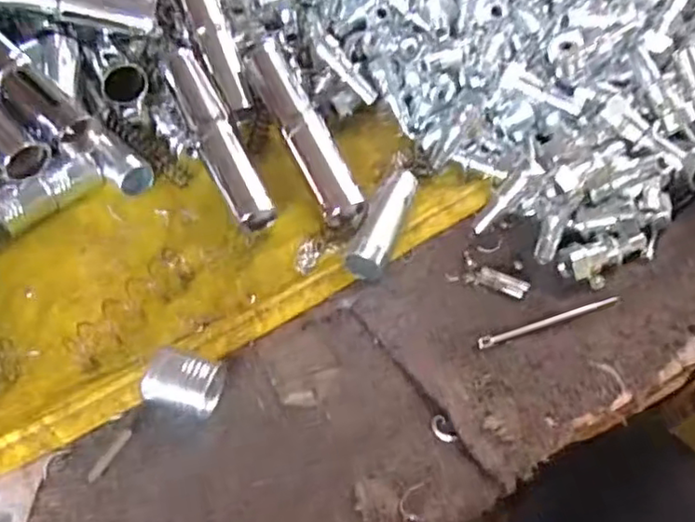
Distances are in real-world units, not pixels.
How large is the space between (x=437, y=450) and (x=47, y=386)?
202 mm

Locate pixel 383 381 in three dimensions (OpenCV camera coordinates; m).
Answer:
(0.019, 0.063, 0.327)

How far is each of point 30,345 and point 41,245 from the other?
0.07m

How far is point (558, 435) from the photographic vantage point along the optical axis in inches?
12.15

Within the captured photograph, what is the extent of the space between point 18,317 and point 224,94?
18.3 cm

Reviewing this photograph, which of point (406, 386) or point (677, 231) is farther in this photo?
point (677, 231)

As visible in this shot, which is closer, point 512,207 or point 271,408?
point 271,408

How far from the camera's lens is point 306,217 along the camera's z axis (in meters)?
0.39

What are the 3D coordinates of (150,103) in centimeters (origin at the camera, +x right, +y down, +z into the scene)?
(-13.6, -10.8, 43.0)

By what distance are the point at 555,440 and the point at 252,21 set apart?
0.34m

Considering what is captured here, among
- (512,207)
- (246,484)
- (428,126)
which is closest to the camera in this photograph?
(246,484)

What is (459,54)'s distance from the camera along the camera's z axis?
41.1cm

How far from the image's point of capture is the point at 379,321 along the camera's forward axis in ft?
1.14

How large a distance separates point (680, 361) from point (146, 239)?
0.31 meters

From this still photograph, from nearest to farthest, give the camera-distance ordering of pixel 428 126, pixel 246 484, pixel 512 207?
pixel 246 484, pixel 512 207, pixel 428 126

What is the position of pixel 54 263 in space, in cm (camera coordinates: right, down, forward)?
(-17.3, 0.1, 36.8)

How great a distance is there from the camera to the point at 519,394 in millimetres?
321

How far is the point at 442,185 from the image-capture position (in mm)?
405

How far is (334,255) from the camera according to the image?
1.216 ft

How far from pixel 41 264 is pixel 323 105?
21.0 centimetres

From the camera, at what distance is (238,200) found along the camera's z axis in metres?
0.37

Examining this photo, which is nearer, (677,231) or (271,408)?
(271,408)

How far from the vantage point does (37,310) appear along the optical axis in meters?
0.35
